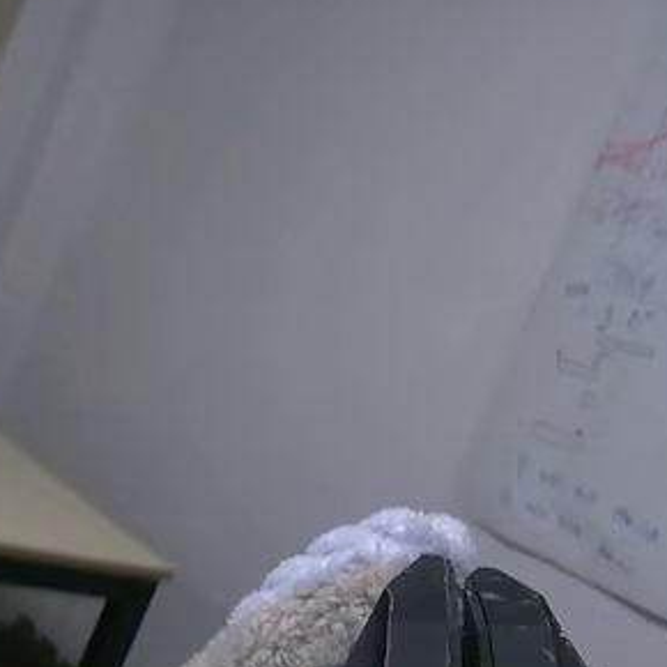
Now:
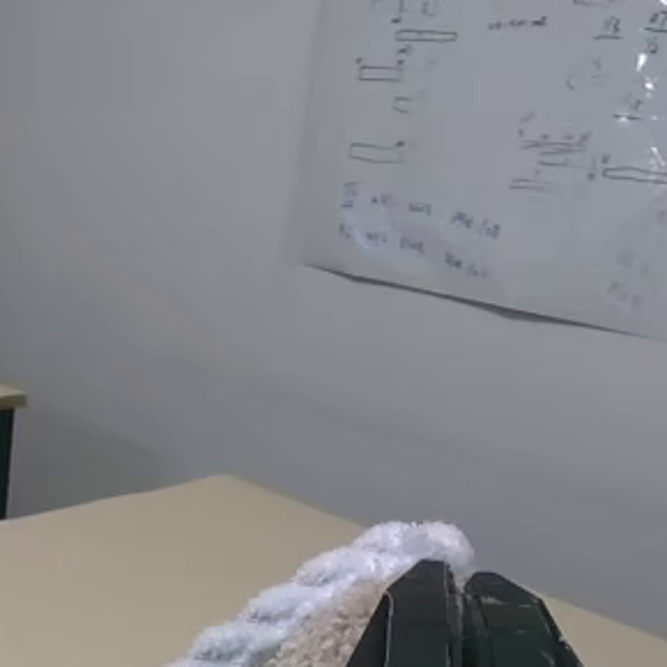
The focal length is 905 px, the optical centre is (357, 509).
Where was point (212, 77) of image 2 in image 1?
[420, 333]
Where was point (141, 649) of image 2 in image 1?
out of view
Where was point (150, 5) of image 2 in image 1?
[382, 263]
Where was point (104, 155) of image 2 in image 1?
[305, 374]
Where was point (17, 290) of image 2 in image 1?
[191, 468]
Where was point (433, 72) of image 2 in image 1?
[625, 379]
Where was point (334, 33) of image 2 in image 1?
[541, 324]
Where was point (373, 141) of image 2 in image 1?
[554, 425]
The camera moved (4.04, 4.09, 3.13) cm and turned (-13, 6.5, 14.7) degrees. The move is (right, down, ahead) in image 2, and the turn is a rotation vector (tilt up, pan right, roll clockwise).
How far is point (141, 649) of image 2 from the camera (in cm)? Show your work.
Same point in image 1: out of view, so can't triangulate
Depth ≈ 72.1 cm
